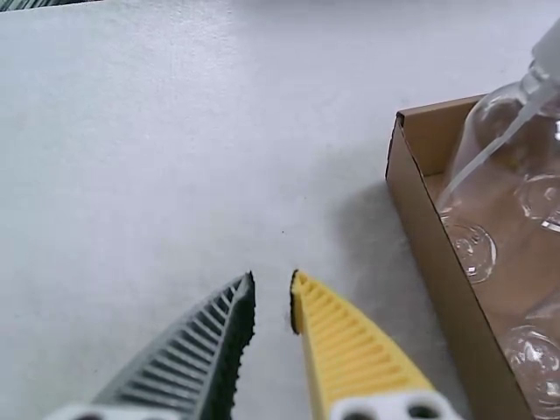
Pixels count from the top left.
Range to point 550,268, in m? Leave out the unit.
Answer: 0.189
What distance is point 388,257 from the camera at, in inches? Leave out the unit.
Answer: 7.9
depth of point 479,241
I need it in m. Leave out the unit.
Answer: 0.199
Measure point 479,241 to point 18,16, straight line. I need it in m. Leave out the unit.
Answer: 0.422
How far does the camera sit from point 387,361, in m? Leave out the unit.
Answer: 0.084
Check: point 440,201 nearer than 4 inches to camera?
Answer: No.
